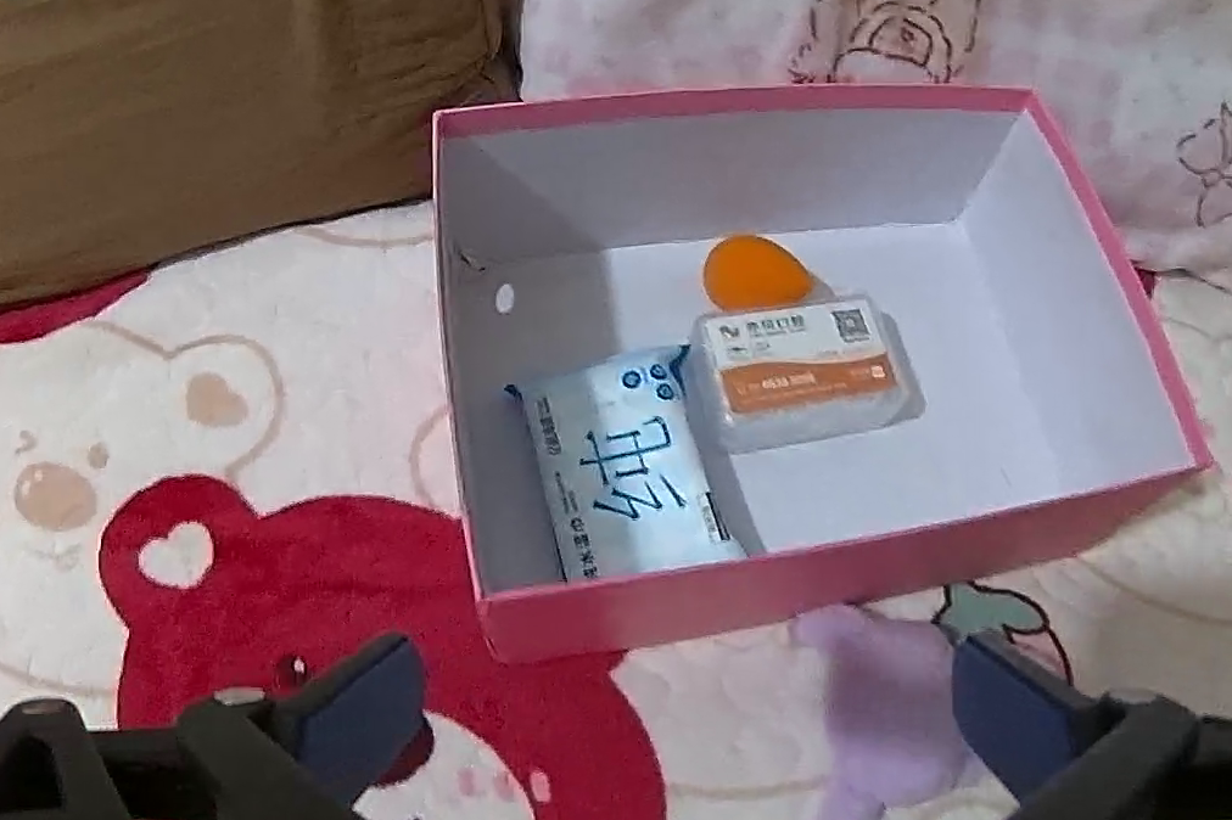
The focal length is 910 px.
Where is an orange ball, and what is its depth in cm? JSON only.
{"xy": [752, 270], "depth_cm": 41.9}
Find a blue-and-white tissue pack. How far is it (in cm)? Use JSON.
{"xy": [628, 481], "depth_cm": 37.8}
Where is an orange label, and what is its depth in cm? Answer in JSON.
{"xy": [805, 383], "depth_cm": 39.8}
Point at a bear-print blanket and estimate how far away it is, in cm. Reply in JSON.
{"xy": [1, 462], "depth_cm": 36.2}
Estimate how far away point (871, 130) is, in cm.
40.8
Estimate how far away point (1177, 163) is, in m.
0.44
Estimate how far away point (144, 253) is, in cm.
40.2
